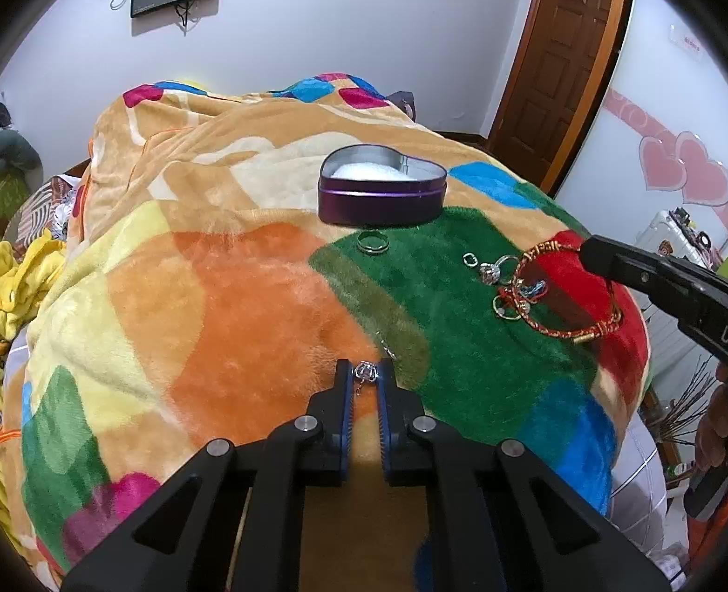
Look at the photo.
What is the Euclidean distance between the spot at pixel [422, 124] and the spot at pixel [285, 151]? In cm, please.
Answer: 179.6 cm.
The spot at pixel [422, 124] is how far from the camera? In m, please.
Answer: 1.673 m.
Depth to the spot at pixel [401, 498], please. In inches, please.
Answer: 3.2 in.
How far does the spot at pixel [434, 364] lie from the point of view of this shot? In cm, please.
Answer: 13.0 cm.
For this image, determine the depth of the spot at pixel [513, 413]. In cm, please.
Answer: 11.5 cm.
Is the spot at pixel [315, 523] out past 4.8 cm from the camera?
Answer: Yep.
